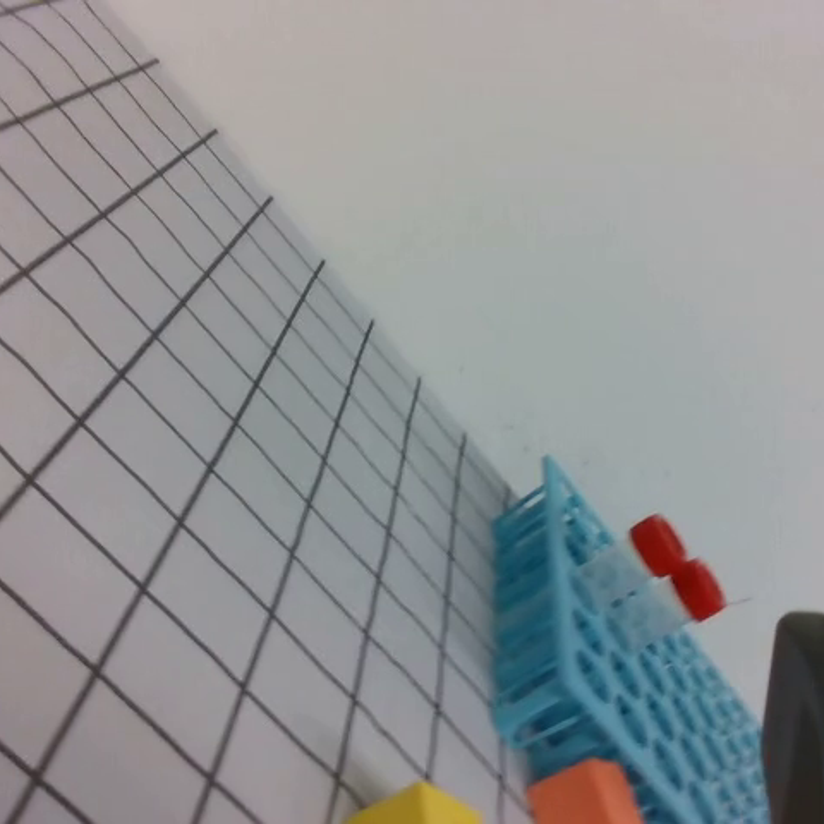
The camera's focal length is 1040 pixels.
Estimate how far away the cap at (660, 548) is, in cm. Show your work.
Actual span ≈ 2.8 cm
Edges: (643, 521), (674, 570)
Apparent span = √((674 − 643)² + (570 − 521)²) = 58 px
Distance from the camera = focal length × actual span ÷ apparent span = 1040 × 2.8 ÷ 58 = 50.2 cm
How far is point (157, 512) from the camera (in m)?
0.358
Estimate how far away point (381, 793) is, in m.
0.378
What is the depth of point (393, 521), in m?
0.519
